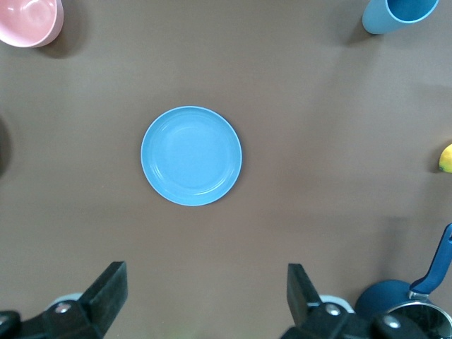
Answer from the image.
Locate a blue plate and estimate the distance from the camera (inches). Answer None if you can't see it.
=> (192, 155), 21.9 inches
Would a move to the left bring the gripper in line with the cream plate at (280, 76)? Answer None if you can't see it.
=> None
